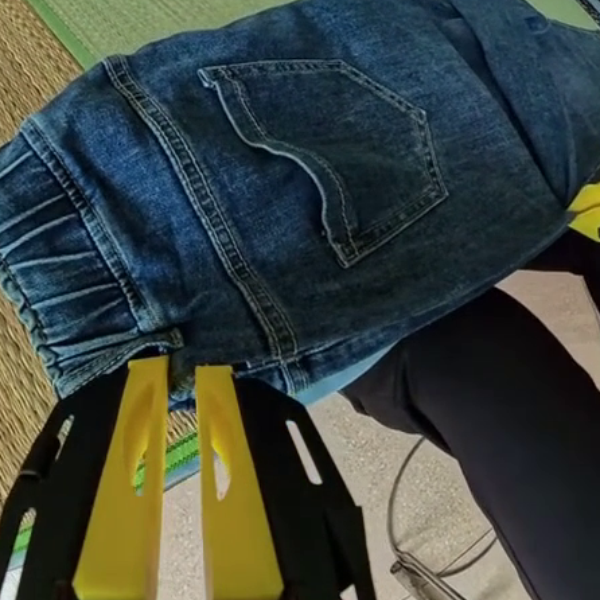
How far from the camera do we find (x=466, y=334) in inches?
14.39

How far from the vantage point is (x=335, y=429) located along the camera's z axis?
95.0 centimetres

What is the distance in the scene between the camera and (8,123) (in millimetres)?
287

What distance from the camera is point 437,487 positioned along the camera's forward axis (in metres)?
1.03

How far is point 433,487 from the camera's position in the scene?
1025 millimetres

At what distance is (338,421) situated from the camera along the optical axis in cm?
95.6

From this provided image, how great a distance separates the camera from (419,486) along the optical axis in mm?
1009

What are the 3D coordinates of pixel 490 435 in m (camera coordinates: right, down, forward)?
(0.178, 0.109, 0.315)

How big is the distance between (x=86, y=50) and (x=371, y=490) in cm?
109.2

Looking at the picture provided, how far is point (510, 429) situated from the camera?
296mm

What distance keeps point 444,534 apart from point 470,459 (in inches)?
36.64

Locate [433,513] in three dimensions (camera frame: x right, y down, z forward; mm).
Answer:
(442, 599, 1016)

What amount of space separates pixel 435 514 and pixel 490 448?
2.939 ft

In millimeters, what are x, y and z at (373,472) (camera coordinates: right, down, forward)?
(219, 448, 966)

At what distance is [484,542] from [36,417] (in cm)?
139.9

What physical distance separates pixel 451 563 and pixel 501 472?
104.6cm

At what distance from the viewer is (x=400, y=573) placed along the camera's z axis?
948mm
